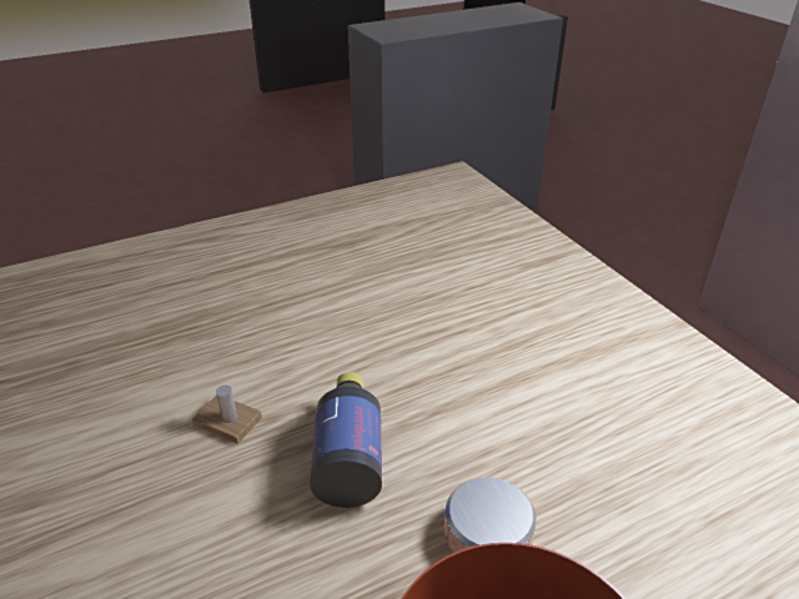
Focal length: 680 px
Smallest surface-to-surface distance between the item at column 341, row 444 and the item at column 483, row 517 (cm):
6
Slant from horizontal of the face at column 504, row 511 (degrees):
0
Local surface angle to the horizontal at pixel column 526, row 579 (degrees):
82
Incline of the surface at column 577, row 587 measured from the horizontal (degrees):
83
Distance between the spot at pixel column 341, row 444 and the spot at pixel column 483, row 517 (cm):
15
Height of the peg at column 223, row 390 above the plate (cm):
4
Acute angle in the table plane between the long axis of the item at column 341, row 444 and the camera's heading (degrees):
2
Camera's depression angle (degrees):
36
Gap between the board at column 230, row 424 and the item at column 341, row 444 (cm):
7
